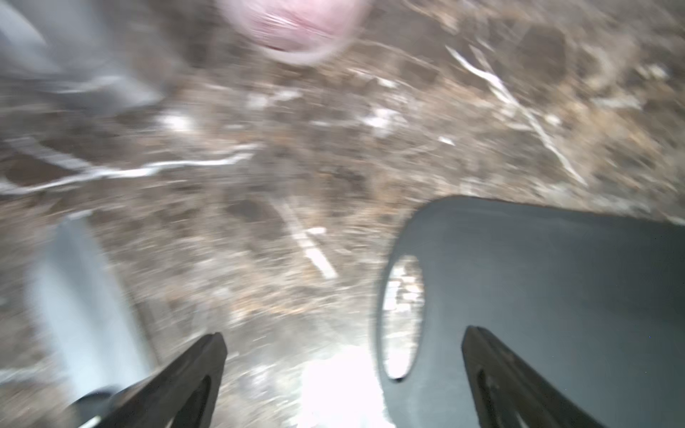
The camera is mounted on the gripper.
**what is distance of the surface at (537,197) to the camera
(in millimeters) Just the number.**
220

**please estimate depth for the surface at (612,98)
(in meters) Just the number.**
0.227

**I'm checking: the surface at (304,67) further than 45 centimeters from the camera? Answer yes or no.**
no

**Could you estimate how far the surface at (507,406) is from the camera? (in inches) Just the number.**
2.8

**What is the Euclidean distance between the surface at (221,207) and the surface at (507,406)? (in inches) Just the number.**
9.0

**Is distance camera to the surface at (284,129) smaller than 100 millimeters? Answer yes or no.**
no

